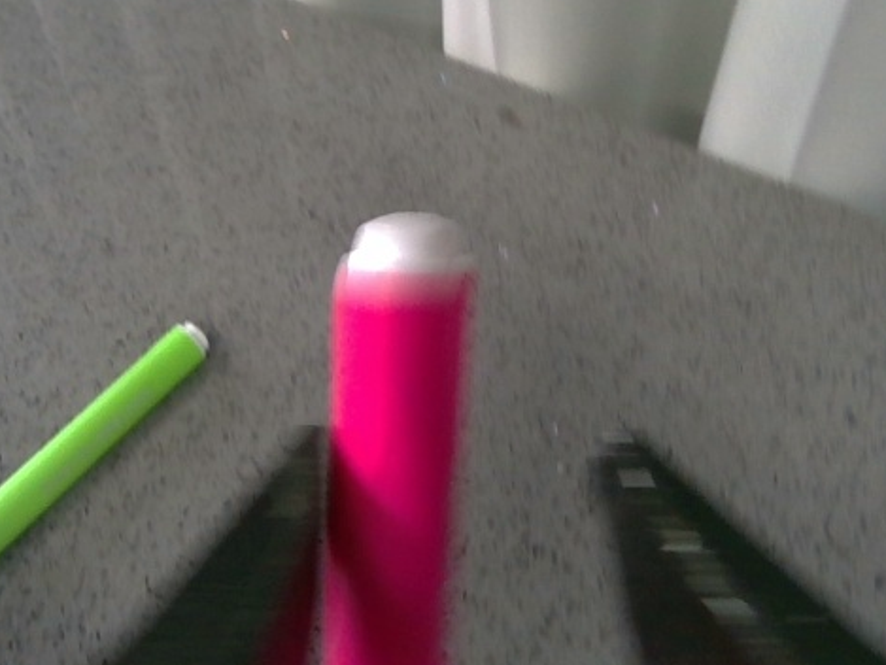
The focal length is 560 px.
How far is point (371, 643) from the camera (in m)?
0.074
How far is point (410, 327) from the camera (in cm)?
7.4
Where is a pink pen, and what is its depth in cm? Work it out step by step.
Location: (403, 284)
Opposite edges: (333, 457), (451, 466)
Size in pixels = √((451 − 333)² + (466 − 457)²) = 118 px
True size ≈ 1.6 cm
Depth = focal length × true size ÷ size in pixels = 560 × 1.6 ÷ 118 = 7.6 cm
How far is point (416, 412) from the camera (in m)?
0.074
